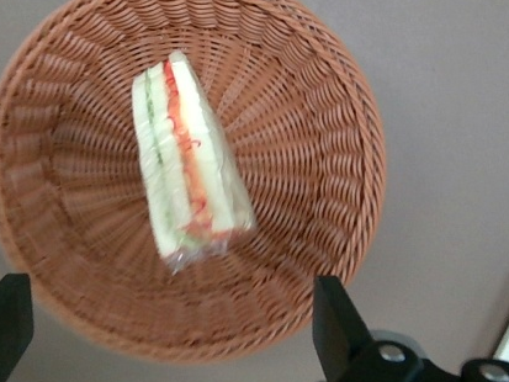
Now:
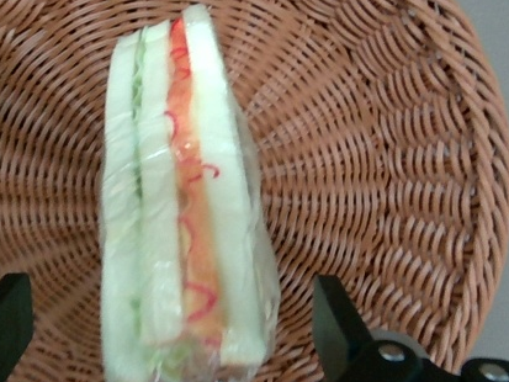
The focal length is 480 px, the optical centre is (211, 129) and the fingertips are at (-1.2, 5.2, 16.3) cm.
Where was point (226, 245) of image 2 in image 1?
[208, 177]
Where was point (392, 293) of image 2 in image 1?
[332, 205]
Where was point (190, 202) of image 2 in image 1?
[187, 160]
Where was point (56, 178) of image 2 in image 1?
[110, 170]
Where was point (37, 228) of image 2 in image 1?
[104, 204]
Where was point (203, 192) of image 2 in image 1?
[193, 154]
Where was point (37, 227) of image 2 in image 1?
[104, 203]
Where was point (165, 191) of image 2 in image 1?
[173, 157]
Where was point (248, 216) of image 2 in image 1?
[219, 161]
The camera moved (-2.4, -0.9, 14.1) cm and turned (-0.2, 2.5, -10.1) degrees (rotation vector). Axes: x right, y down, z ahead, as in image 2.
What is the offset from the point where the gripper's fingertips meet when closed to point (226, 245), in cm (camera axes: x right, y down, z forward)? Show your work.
Match in image 1: (208, 177)
Lens distortion: small
Without the rotation = (208, 177) rotated by (0.2, -2.5, 10.1) degrees = (179, 172)
Parallax in y = 172 - 245 = -73 px
Pixels from centre = 172 - 129 = 43 px
Depth = (focal length * move down - pixels from centre * move ahead) / parallax = (480 * (-0.9) - 43 * 14.1) / (-73) = (-432 - 606.3) / (-73) = -1038.3 / (-73) = 14.2 cm
Right of the camera = (x - centre x) * depth / focal length = (226 - 211) * 14.2 / 480 = 0.4 cm
Down from the camera = (y - centre y) * depth / focal length = (245 - 129) * 14.2 / 480 = 3.4 cm
Offset = (right, down, depth) - fingertips = (0.4, 3.4, 14.2) - (-1.2, 5.2, 16.3) = (1.6, -1.8, -2.1) cm
If I closed now, would that point be between the fingertips? no
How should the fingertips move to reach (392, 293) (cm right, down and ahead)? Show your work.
Match in image 1: (332, 205)
Lens distortion: small
Without the rotation = (332, 205) rotated by (0.2, -2.5, 10.1) degrees = (295, 221)
Parallax in x = 295 - 392 = -97 px
Pixels from centre = 295 - 211 = 84 px
Depth = (focal length * move right - pixels from centre * move ahead) / parallax = (480 * (-2.4) - 84 * 14.1) / (-97) = (-1152 - 1184.4) / (-97) = -2336.4 / (-97) = 24.1 cm
Right of the camera = (x - centre x) * depth / focal length = (392 - 211) * 24.1 / 480 = 9.1 cm
Down from the camera = (y - centre y) * depth / focal length = (293 - 129) * 24.1 / 480 = 8.2 cm
Offset = (right, down, depth) - fingertips = (9.1, 8.2, 24.1) - (-1.2, 5.2, 16.3) = (10.3, 3.0, 7.8) cm
If I closed now, would that point be between the fingertips? no
